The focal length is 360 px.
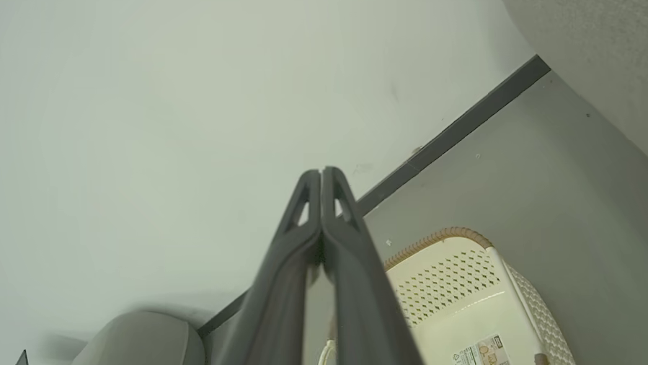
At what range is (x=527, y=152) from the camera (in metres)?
0.581

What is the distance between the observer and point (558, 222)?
0.499m

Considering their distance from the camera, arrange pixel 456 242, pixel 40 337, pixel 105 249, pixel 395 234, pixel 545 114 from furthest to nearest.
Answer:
pixel 40 337 > pixel 105 249 > pixel 395 234 > pixel 545 114 > pixel 456 242

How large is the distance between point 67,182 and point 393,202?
0.705 meters

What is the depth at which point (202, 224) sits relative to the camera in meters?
0.871

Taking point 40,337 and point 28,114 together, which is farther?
point 40,337

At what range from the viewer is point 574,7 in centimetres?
25.5

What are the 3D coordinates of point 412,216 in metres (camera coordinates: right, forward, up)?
(0.173, 0.715, -0.066)

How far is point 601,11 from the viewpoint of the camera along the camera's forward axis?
0.227 meters

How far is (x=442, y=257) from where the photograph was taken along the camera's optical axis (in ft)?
1.601

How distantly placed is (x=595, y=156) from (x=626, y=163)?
38mm

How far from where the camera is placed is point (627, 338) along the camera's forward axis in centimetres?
39.3

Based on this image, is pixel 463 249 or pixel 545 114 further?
pixel 545 114

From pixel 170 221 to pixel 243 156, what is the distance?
0.974 ft

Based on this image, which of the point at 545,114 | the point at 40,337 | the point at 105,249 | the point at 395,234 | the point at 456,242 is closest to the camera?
the point at 456,242

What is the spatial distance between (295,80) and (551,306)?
48.2 cm

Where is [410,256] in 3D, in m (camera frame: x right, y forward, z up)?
(0.116, 0.494, -0.099)

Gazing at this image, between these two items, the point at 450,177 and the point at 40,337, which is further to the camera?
the point at 40,337

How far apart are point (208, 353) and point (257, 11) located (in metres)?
1.025

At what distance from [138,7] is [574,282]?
2.249 ft

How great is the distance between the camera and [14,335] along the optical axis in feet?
3.659

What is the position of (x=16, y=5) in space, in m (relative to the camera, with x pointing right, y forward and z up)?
(-0.438, 0.462, 0.252)

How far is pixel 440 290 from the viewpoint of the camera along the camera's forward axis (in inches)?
21.36
